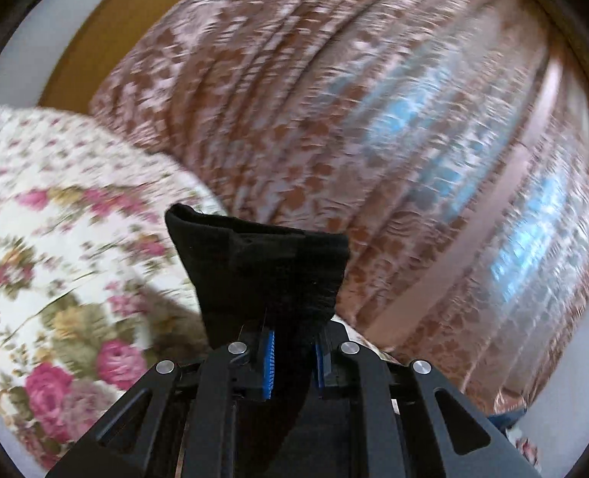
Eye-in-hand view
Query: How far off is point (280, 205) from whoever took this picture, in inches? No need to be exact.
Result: around 22 in
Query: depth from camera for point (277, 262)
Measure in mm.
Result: around 94 mm
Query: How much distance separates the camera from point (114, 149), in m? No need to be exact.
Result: around 0.42 m
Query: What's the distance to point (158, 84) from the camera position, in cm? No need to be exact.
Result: around 45 cm
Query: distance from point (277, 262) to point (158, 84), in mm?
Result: around 654 mm
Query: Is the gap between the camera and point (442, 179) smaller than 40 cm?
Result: no
